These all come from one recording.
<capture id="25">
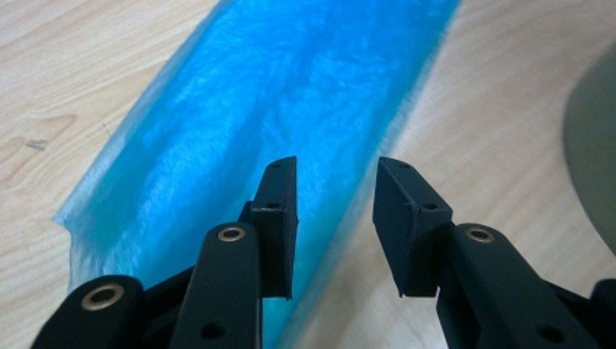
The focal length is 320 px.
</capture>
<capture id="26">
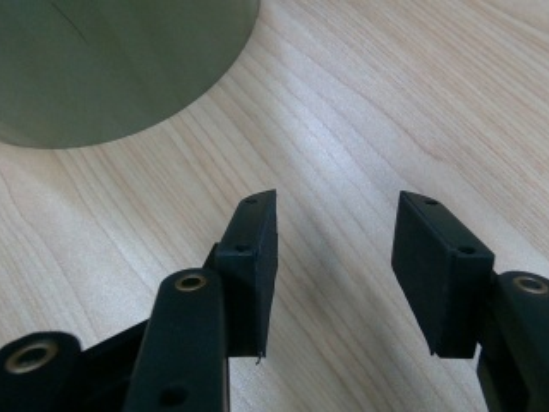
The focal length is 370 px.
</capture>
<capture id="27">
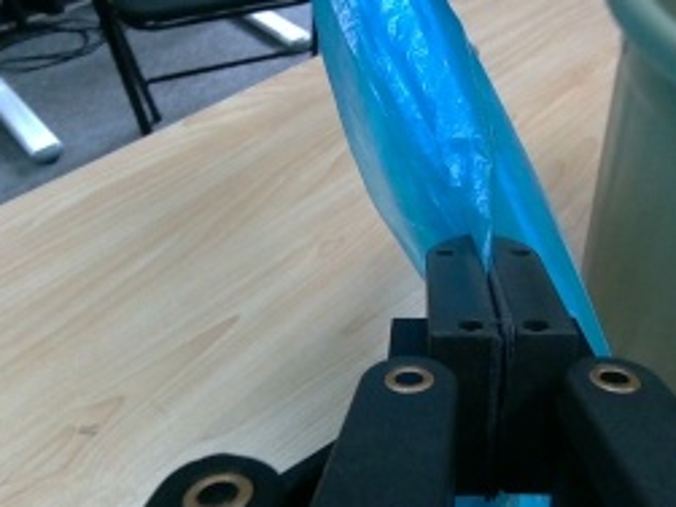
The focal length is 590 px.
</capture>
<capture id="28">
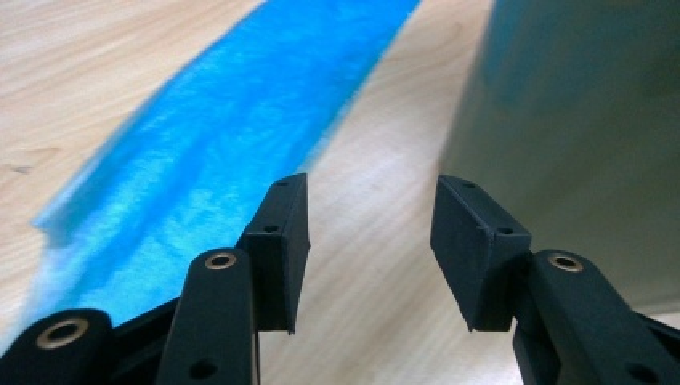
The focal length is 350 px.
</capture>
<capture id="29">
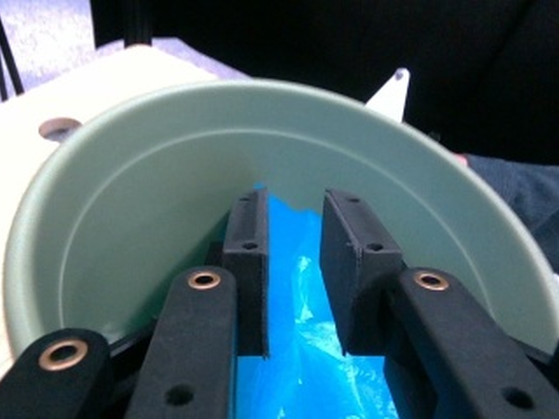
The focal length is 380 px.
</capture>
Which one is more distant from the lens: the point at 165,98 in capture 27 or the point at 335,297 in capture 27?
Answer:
the point at 165,98 in capture 27
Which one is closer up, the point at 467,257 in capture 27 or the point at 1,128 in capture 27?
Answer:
the point at 467,257 in capture 27
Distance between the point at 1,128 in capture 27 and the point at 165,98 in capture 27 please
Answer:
approx. 16.0 in
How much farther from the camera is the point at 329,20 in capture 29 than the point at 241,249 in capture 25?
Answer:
44.0 in
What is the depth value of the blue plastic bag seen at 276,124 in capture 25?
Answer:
approx. 6.0 in
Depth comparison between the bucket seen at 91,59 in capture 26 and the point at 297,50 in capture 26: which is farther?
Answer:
the point at 297,50 in capture 26
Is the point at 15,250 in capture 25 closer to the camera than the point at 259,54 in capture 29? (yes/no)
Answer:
yes
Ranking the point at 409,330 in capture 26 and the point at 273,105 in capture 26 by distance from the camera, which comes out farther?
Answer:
the point at 273,105 in capture 26
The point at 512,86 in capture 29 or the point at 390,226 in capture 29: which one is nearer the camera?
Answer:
the point at 390,226 in capture 29
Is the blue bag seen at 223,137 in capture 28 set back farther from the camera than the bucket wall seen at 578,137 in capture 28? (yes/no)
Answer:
yes
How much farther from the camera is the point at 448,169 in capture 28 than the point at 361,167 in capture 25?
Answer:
2.6 in
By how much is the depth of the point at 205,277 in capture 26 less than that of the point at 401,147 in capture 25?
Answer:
3.2 in
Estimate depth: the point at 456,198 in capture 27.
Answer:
approx. 5.0 in
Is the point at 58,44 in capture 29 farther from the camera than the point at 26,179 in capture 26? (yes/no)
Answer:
yes
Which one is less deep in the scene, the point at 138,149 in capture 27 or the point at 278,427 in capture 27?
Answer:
the point at 278,427 in capture 27
